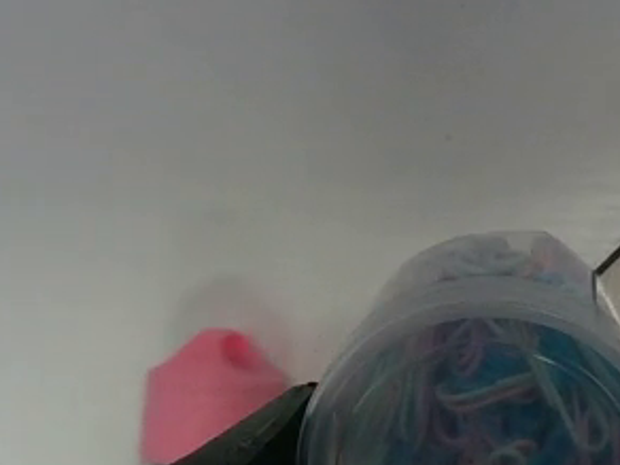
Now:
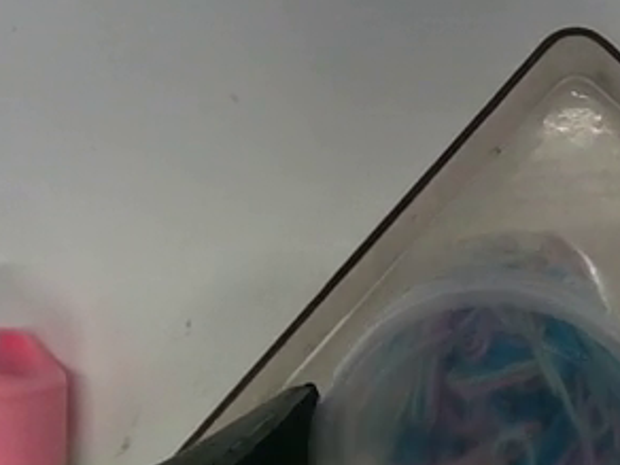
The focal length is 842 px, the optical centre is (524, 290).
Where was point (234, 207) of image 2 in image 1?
[435, 234]
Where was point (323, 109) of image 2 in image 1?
[521, 149]
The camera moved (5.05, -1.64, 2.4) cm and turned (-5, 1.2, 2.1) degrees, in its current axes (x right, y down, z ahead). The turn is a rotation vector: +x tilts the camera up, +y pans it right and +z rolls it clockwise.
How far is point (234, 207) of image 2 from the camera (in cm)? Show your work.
In image 1: (435, 234)
Lens distortion: small
Without the rotation = (435, 234) rotated by (5, -1.2, -2.1) degrees = (413, 163)
Disparity in x = 413 - 234 = 179 px
Pixels from centre = 413 - 524 = -111 px
Depth = (focal length × move right - pixels from centre × move ahead) / disparity = (842 × 5.05 - (-111) × 2.4) / 179 = (4252.1 - (-266.4)) / 179 = 4518.5 / 179 = 25.2 cm
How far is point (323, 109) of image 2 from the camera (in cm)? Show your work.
In image 1: (521, 149)
Lens distortion: small
Without the rotation = (521, 149) rotated by (5, -1.2, -2.1) degrees = (497, 73)
Disparity in x = 497 - 323 = 174 px
Pixels from centre = 497 - 524 = -27 px
Depth = (focal length × move right - pixels from centre × move ahead) / disparity = (842 × 5.05 - (-27) × 2.4) / 174 = (4252.1 - (-64.8)) / 174 = 4316.9 / 174 = 24.8 cm
